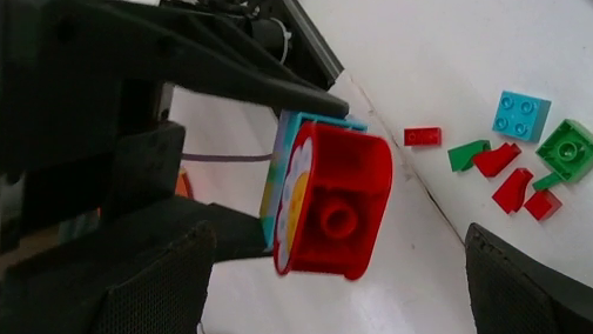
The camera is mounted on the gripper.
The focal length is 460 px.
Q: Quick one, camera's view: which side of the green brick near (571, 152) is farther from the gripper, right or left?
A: right
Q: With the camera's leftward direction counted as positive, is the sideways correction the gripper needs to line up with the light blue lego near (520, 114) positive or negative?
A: negative
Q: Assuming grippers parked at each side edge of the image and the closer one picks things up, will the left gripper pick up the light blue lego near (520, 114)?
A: no
